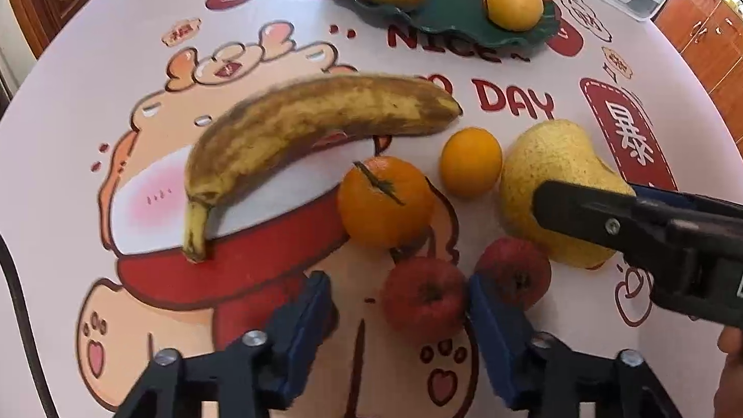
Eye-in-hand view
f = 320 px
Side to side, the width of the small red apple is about 1.2 inches.
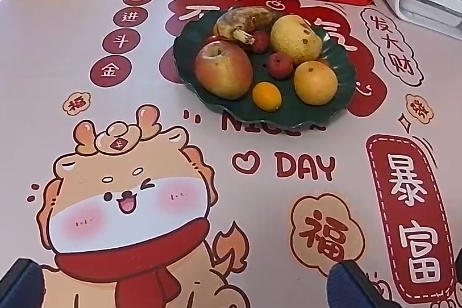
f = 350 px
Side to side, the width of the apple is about 2.7 inches.
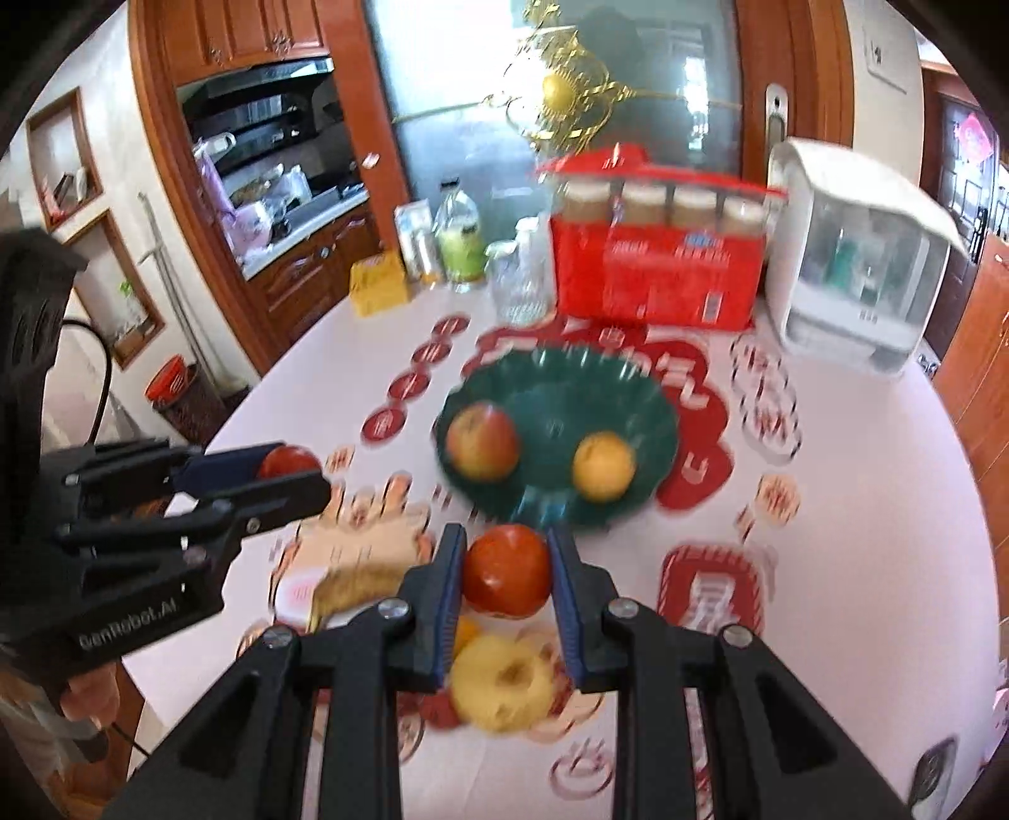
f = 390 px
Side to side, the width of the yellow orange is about 2.1 inches.
